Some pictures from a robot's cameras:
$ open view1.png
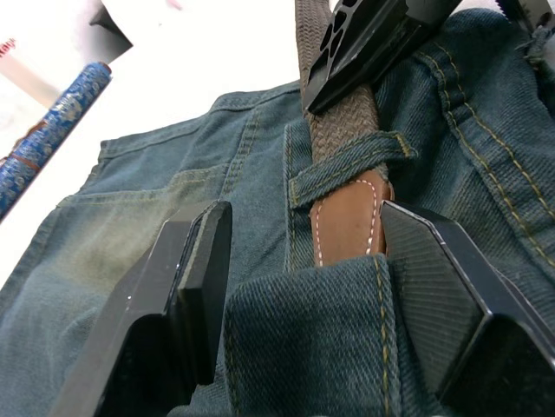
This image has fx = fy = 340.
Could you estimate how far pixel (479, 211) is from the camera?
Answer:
Measured from the camera, pixel (479, 211) is 4.3 inches away.
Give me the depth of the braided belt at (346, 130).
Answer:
The braided belt at (346, 130) lies at roughly 5.7 inches from the camera.
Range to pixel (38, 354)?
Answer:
In this image, the depth of pixel (38, 354) is roughly 7.9 inches.
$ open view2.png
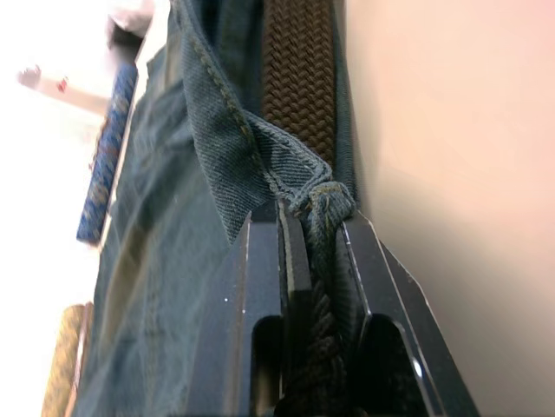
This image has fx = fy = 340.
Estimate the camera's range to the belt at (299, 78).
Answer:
The range from the camera to the belt at (299, 78) is 5.1 inches.
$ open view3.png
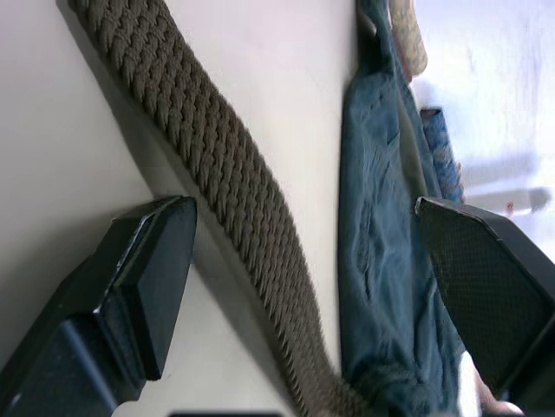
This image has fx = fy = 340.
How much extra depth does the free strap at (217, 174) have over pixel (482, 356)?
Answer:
The depth of the free strap at (217, 174) minus the depth of pixel (482, 356) comes out to 0.9 inches.
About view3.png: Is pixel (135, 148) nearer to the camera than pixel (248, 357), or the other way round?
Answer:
In the comparison between pixel (248, 357) and pixel (135, 148), the closer to the camera is pixel (135, 148).
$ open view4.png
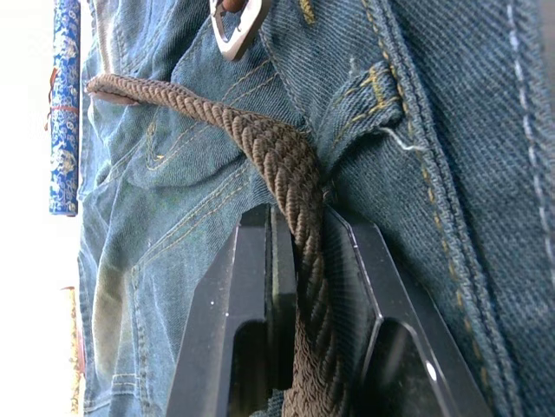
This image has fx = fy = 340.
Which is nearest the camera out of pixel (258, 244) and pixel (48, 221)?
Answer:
Checking pixel (258, 244) against pixel (48, 221), the one with less depth is pixel (258, 244).
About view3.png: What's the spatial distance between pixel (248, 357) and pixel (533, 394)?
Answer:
The estimated distance from pixel (533, 394) to pixel (248, 357) is 3.1 inches.
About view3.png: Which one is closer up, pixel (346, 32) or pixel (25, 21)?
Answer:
Of pixel (346, 32) and pixel (25, 21), the one in front from the camera's view is pixel (25, 21).
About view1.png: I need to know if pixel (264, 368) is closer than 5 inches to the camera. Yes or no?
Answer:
yes
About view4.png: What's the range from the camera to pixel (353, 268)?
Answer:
The depth of pixel (353, 268) is 2.5 inches.
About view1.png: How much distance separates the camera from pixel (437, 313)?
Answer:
Along the camera's viewing axis, pixel (437, 313) is 2.5 inches out.
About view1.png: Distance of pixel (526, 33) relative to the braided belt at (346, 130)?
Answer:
The Euclidean distance from the braided belt at (346, 130) to pixel (526, 33) measures 3.2 inches.
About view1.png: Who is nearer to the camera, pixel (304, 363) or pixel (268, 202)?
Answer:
Of pixel (304, 363) and pixel (268, 202), the lower depth value goes to pixel (304, 363).
